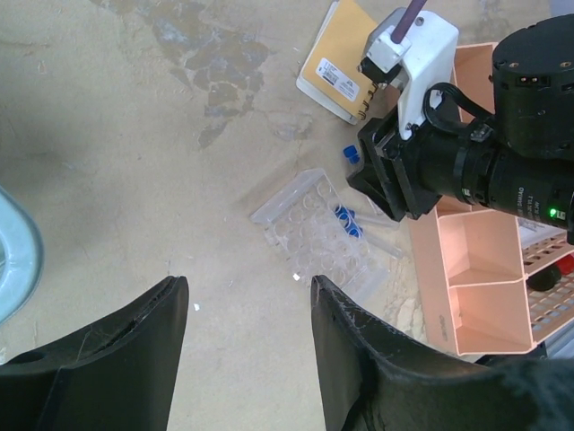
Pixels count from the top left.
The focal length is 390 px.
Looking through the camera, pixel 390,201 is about 336 millimeters away.
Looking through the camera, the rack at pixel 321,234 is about 397 millimeters away.
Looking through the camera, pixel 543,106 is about 200 millimeters away.
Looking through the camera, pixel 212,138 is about 340 millimeters away.
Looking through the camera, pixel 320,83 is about 380 millimeters away.
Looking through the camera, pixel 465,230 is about 463 millimeters away.
